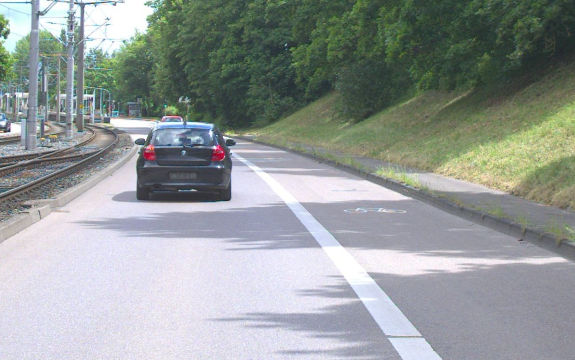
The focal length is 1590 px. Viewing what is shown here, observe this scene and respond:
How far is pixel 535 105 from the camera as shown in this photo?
44231mm

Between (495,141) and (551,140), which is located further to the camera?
(495,141)

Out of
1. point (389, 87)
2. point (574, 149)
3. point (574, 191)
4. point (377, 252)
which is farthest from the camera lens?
point (389, 87)

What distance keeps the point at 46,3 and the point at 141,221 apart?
41.0 metres

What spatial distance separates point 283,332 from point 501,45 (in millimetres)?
40926

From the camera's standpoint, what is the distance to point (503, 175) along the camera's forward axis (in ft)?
105

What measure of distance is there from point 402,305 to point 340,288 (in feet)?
4.75

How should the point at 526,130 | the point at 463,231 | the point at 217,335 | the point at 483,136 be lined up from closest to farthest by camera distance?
the point at 217,335
the point at 463,231
the point at 526,130
the point at 483,136

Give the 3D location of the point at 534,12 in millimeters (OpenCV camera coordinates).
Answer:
(6883, -4621, 44277)

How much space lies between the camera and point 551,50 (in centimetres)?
5356

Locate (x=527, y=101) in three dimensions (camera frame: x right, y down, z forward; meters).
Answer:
(7.26, -2.37, 48.07)

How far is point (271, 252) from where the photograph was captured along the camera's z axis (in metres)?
18.0

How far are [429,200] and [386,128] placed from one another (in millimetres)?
34906

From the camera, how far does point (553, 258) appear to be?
56.5 ft

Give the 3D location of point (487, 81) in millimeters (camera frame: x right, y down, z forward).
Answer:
(7414, -3600, 58798)

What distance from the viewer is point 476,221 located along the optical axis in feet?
77.7

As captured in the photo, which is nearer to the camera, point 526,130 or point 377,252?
point 377,252

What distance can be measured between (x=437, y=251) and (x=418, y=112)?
46.2 metres

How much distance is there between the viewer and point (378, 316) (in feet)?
40.2

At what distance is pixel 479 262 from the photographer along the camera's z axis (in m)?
16.7

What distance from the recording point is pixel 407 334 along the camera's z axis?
36.8 ft

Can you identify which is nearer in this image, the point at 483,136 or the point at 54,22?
the point at 483,136

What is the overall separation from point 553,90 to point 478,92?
12440 mm
